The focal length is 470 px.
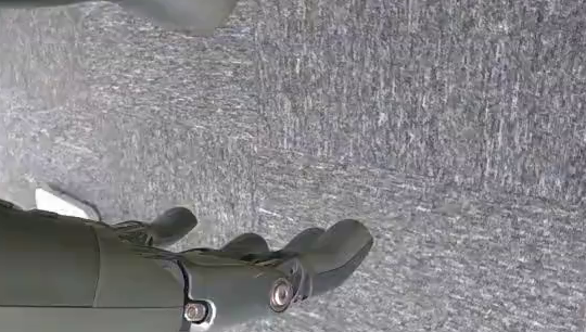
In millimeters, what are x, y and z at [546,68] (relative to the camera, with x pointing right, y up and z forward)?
(289, 112, 568)

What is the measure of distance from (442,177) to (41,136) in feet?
3.68

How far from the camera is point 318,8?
27.34 inches

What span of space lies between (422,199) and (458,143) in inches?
3.93

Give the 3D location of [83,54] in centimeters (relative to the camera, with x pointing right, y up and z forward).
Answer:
(-50.0, 26.5, 106.1)

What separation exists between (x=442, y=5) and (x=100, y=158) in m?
0.88

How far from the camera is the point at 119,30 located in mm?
960

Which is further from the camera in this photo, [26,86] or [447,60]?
[26,86]

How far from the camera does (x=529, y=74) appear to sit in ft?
1.90

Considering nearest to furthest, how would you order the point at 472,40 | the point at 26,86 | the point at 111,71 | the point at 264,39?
the point at 472,40 < the point at 264,39 < the point at 111,71 < the point at 26,86

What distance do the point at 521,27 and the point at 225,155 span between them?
1.744ft

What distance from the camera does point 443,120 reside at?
64.9cm

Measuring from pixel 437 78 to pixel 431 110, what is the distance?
0.04m

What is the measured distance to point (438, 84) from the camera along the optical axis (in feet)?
2.09

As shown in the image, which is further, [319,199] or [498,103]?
[319,199]

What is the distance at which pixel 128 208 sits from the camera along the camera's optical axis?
113.9cm

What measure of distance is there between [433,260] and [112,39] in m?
0.78

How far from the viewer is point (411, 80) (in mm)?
655

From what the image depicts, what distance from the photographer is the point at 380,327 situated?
2.680 feet

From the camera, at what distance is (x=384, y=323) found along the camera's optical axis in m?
0.81

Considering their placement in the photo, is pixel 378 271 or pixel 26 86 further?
pixel 26 86

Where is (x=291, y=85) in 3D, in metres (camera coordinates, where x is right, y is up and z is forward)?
(-0.004, 0.131, 0.763)

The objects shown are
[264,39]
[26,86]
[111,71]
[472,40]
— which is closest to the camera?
[472,40]
